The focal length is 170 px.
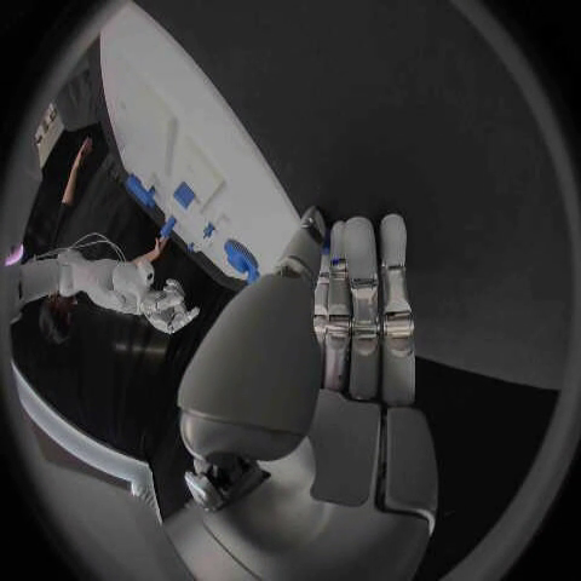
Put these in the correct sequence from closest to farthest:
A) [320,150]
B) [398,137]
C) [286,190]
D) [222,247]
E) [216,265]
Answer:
[398,137] → [320,150] → [286,190] → [222,247] → [216,265]

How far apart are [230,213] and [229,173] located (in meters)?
0.056

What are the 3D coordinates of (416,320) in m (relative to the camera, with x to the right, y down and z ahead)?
(0.140, 0.027, 0.157)

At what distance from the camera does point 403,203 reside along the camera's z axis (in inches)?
3.30

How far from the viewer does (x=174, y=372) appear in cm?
145.1

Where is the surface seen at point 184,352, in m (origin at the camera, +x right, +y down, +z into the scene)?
(-1.136, 0.530, 1.491)

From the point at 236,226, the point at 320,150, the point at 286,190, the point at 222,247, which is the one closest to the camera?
the point at 320,150

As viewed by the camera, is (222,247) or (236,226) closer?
(236,226)

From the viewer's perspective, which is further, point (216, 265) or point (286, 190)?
point (216, 265)

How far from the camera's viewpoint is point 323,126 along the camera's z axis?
0.075 m

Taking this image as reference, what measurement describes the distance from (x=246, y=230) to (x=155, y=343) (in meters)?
1.706

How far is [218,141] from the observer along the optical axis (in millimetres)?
105

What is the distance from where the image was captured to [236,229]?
0.207m

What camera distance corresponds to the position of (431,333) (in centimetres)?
15.8

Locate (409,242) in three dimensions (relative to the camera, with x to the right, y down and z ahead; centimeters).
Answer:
(8.3, -2.7, 10.0)

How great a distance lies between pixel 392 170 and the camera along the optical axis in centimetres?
7.3

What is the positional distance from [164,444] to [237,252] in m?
1.978

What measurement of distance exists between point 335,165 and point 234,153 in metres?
0.079

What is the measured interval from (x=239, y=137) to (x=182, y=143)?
0.075 metres

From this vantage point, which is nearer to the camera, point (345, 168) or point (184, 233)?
point (345, 168)

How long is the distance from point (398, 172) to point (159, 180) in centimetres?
32.6

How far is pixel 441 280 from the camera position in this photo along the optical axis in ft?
0.336

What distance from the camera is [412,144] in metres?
0.058
